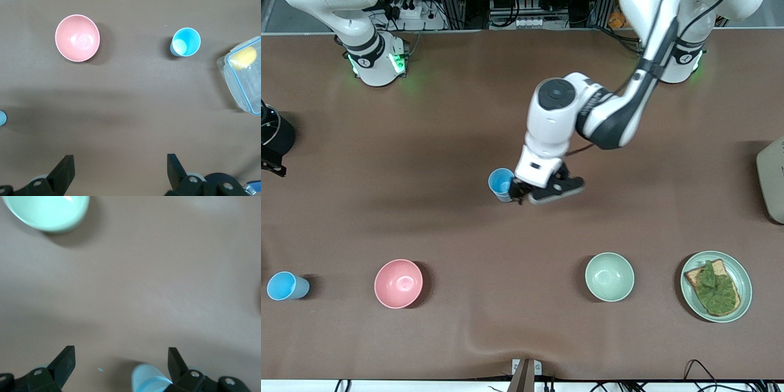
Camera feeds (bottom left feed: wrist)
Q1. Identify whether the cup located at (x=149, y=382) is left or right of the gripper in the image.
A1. Right, no doubt.

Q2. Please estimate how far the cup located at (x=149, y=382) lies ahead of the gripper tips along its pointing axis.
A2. I'd say 3.3 inches.

